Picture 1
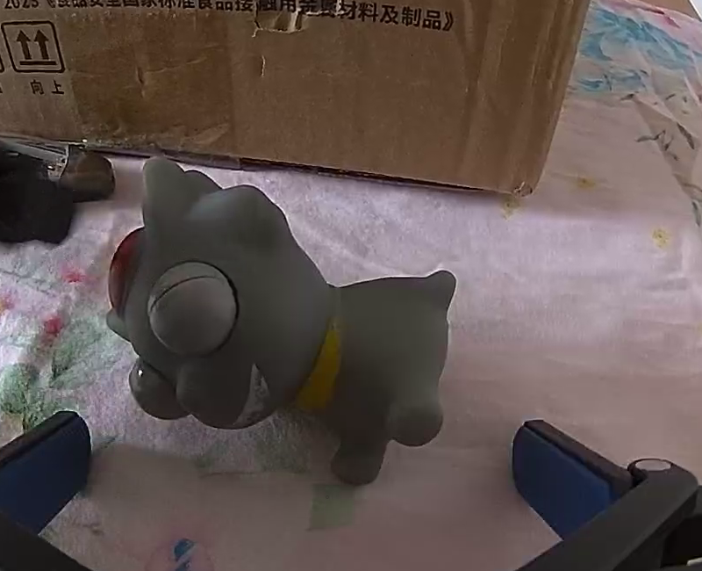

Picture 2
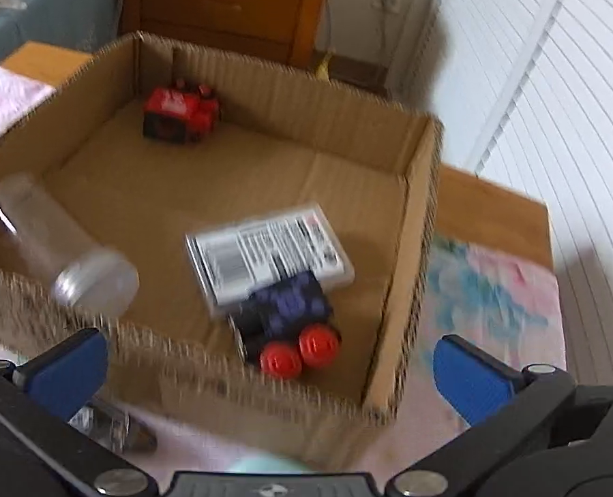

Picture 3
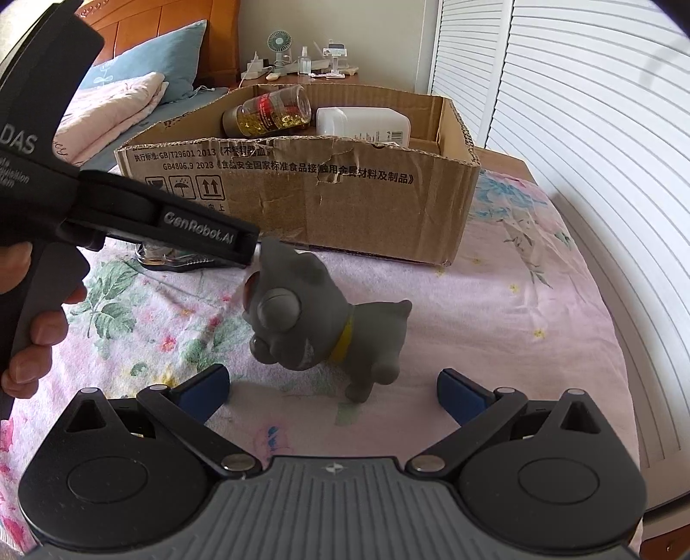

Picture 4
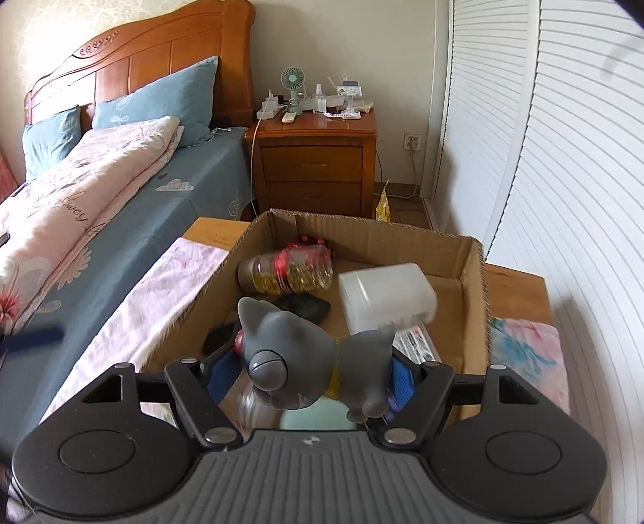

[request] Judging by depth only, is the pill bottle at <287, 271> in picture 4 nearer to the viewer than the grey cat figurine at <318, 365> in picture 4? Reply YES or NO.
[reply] NO.
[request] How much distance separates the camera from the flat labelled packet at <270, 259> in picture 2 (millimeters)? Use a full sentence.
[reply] The flat labelled packet at <270, 259> in picture 2 sits 292 millimetres from the camera.
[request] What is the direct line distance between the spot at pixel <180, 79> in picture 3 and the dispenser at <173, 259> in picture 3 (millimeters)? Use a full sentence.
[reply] As the crow flies, the spot at pixel <180, 79> in picture 3 to the dispenser at <173, 259> in picture 3 is 1132 millimetres.
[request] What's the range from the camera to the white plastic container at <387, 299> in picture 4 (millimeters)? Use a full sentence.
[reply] From the look of it, the white plastic container at <387, 299> in picture 4 is 267 millimetres from the camera.
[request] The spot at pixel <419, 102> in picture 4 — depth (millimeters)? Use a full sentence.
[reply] Measured from the camera, the spot at pixel <419, 102> in picture 4 is 1210 millimetres away.
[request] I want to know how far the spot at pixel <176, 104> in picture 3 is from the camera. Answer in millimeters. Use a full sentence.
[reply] From the lens, the spot at pixel <176, 104> in picture 3 is about 883 millimetres away.
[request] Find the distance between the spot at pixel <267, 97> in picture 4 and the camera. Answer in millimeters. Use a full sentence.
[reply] The estimated depth of the spot at pixel <267, 97> in picture 4 from the camera is 1097 millimetres.
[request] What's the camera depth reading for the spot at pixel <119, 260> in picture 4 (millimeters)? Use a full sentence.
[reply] The spot at pixel <119, 260> in picture 4 is at a depth of 556 millimetres.
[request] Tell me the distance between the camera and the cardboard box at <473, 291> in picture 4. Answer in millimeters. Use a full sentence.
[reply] The camera sees the cardboard box at <473, 291> in picture 4 at a depth of 279 millimetres.
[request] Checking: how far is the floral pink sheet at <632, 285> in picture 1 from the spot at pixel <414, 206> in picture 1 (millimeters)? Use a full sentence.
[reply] The real-world distance between the floral pink sheet at <632, 285> in picture 1 and the spot at pixel <414, 206> in picture 1 is approximately 74 millimetres.
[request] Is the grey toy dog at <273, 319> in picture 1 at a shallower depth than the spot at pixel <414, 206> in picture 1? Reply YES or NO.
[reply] YES.
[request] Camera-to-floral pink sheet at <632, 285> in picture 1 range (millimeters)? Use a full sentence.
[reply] The floral pink sheet at <632, 285> in picture 1 has a depth from the camera of 191 millimetres.
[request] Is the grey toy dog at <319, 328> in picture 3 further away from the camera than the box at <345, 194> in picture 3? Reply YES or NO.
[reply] NO.
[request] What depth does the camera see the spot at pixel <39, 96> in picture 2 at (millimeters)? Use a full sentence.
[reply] From the lens, the spot at pixel <39, 96> in picture 2 is about 396 millimetres away.
